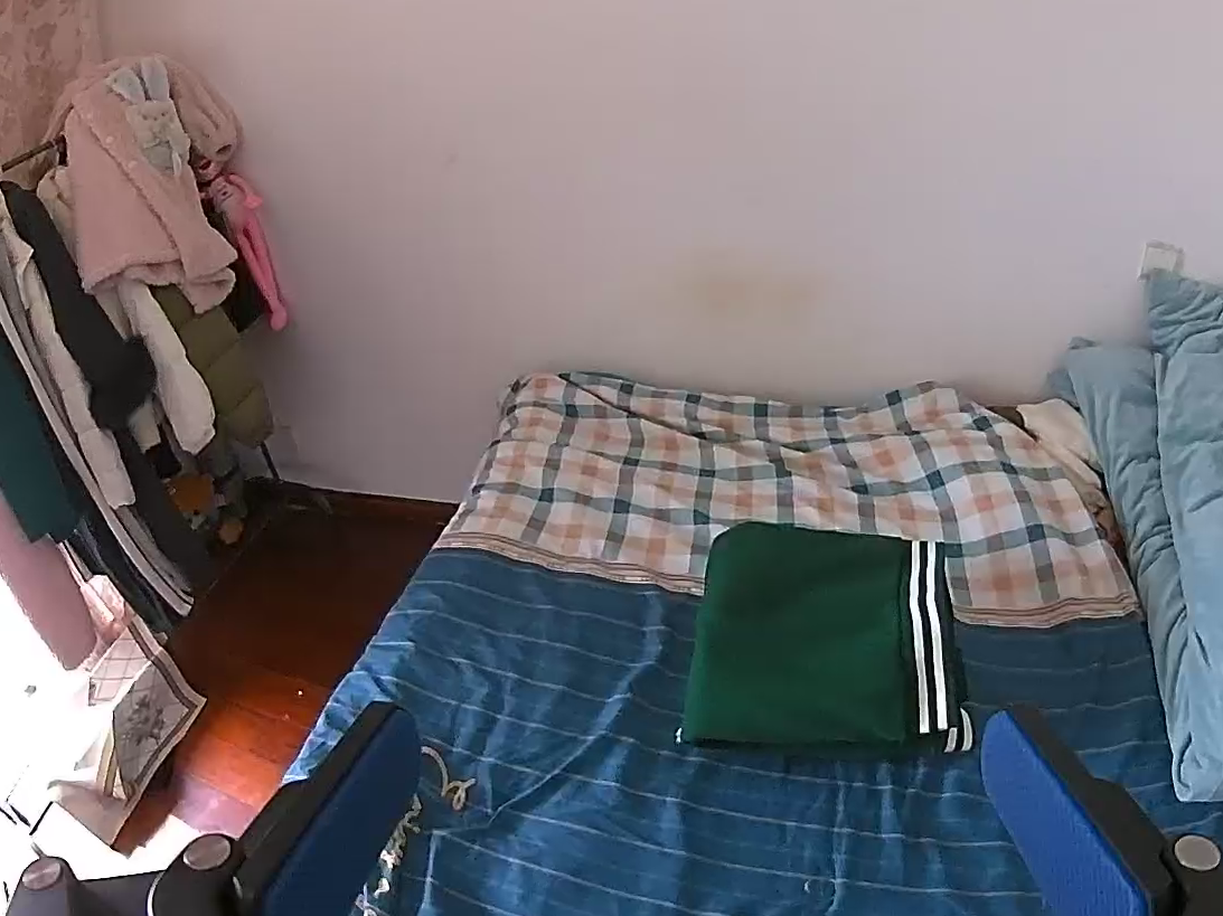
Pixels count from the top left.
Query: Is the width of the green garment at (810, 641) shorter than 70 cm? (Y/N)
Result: Y
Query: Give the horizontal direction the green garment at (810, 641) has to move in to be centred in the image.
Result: Left
